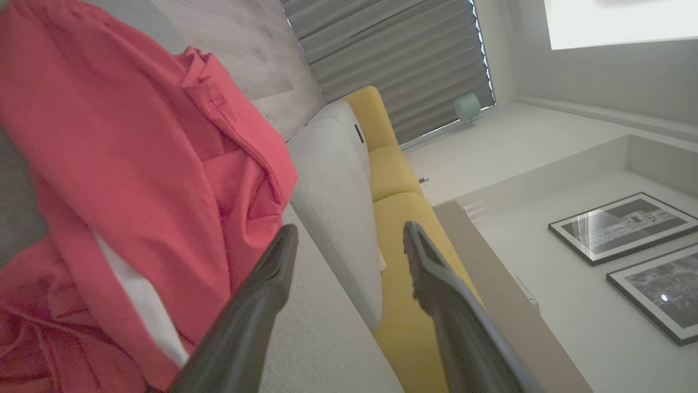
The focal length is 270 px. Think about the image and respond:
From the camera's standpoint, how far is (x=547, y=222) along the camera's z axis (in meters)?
1.801

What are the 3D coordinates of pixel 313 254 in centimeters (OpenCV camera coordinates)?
(-6.0, 7.6, 44.7)

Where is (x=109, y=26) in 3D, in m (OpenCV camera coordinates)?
(-0.139, -0.106, 0.145)

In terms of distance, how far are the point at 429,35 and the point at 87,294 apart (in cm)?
390.3

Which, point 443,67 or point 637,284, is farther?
point 443,67

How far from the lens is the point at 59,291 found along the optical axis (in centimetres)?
10.4

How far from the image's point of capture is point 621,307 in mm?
1174

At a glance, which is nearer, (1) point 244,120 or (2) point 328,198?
(1) point 244,120

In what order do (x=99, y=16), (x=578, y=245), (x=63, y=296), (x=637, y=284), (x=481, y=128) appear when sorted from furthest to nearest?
(x=481, y=128) → (x=578, y=245) → (x=637, y=284) → (x=99, y=16) → (x=63, y=296)

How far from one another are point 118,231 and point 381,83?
3741mm

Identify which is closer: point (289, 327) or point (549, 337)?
point (289, 327)

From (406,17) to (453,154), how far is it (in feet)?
5.883

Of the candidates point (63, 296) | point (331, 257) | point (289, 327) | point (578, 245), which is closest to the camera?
point (63, 296)

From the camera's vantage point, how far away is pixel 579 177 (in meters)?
1.927

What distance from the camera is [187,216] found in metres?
0.147

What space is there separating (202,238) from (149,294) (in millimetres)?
37

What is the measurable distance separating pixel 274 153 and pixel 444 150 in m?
2.998

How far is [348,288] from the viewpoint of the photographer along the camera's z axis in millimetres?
758

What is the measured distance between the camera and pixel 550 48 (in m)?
2.555

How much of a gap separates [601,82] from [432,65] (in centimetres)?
176.6

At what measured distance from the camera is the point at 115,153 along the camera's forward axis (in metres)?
0.139

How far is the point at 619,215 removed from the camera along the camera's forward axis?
61.77 inches

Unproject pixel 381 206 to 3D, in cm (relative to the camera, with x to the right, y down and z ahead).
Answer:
(21.0, -1.9, 172.0)
